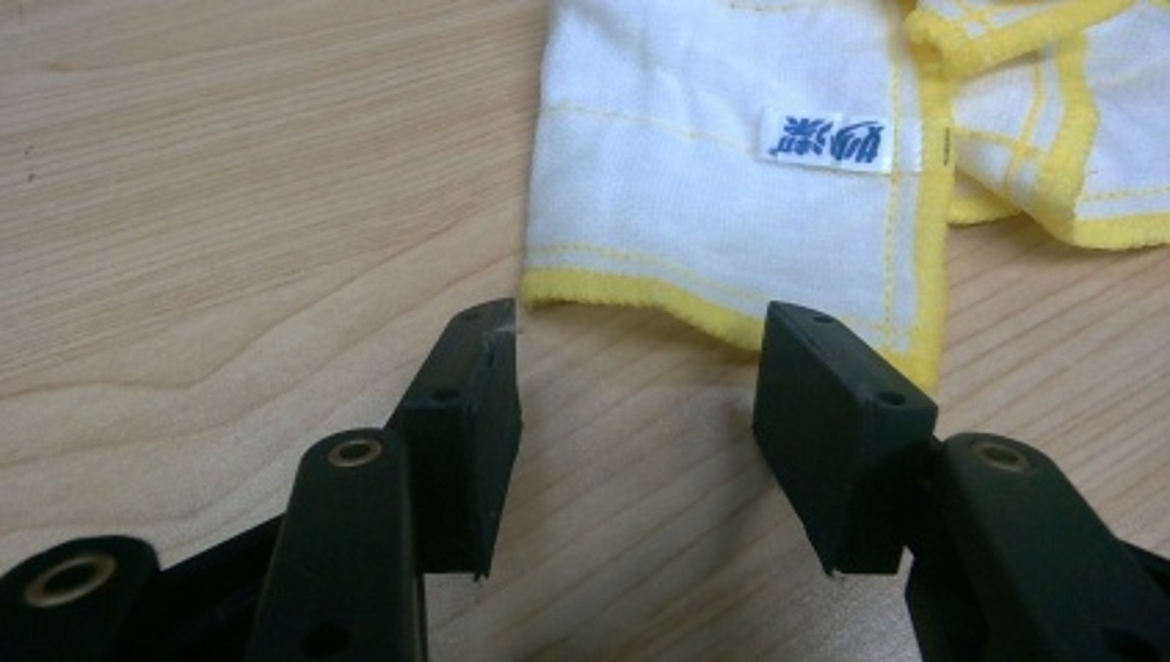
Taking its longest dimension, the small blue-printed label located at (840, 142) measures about 26mm.
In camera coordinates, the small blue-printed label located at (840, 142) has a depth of 127mm.
